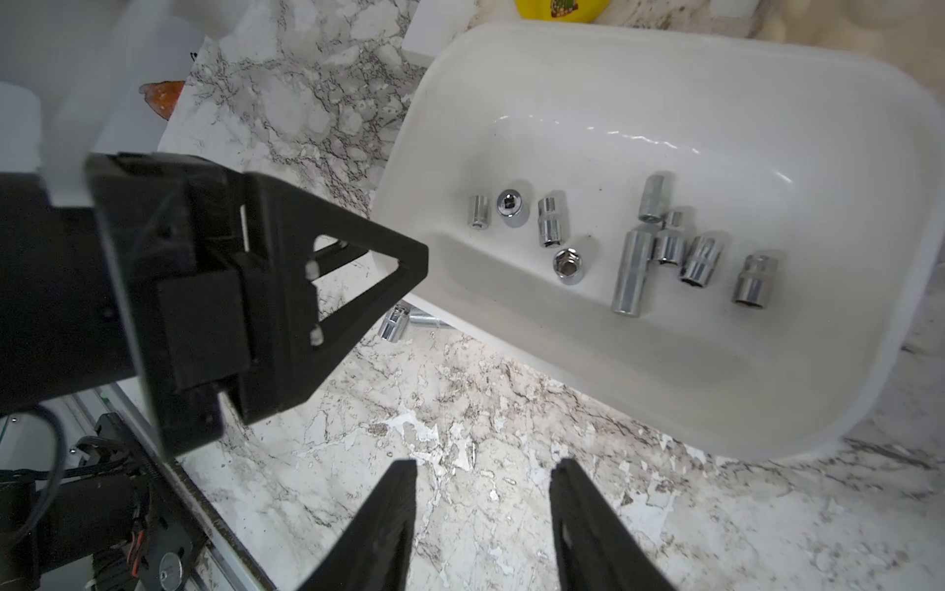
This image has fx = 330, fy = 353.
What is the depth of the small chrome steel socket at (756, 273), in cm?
16.8
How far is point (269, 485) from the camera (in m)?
0.290
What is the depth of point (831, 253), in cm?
17.4
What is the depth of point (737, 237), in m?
0.191
